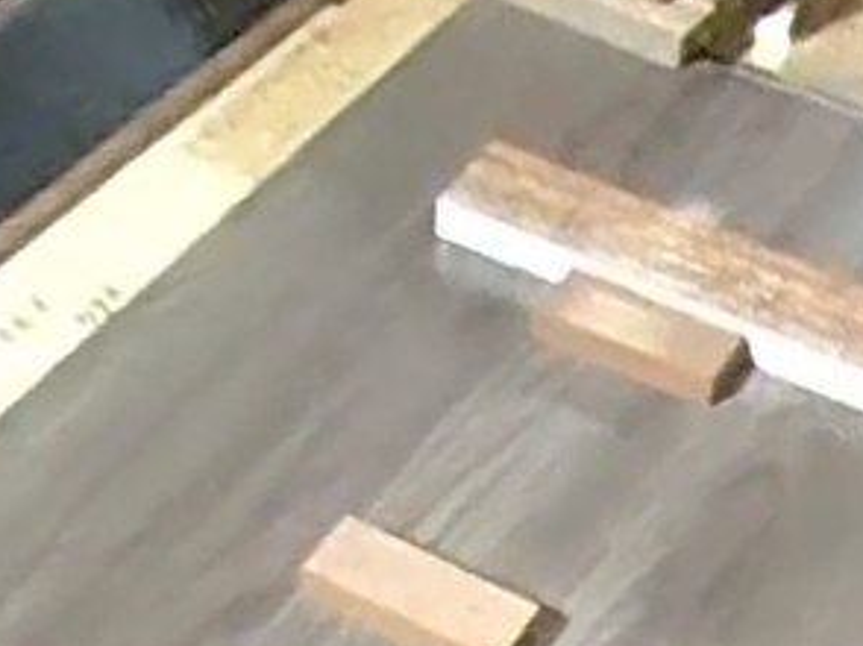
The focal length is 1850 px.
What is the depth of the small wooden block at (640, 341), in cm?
75.8
